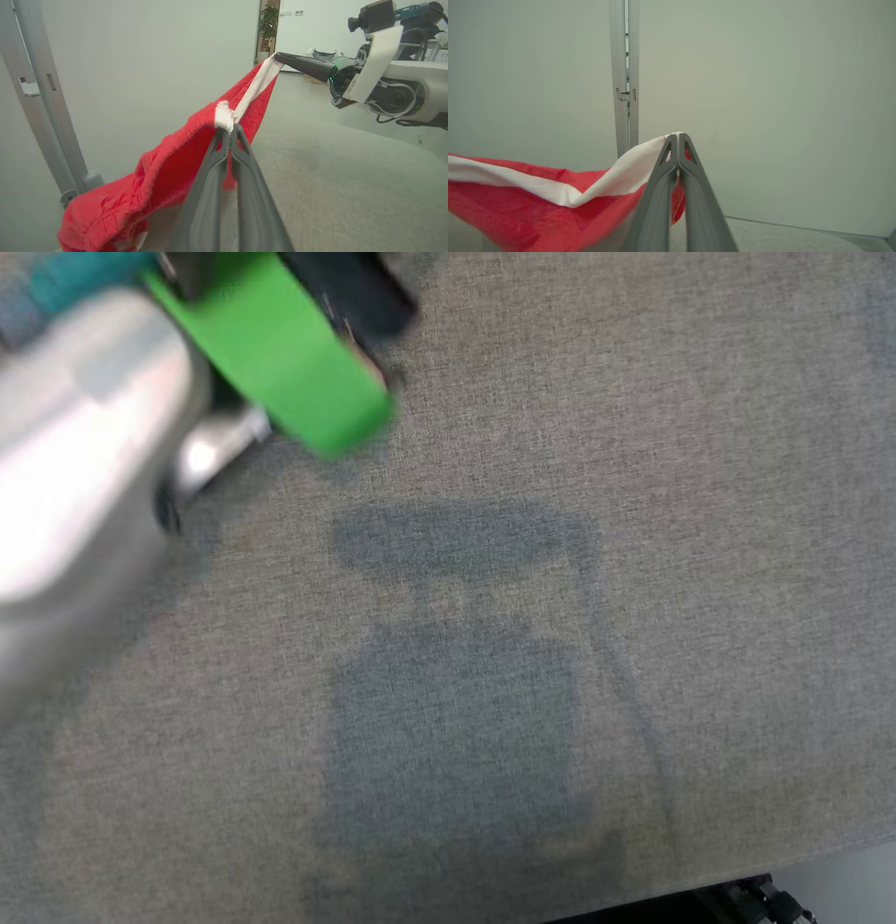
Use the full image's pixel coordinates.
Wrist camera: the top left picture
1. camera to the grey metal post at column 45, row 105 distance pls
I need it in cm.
About 32.6 centimetres
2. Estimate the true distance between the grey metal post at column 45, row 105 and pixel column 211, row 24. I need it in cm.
About 58.0 centimetres
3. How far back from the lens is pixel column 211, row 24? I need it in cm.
About 67.3 centimetres
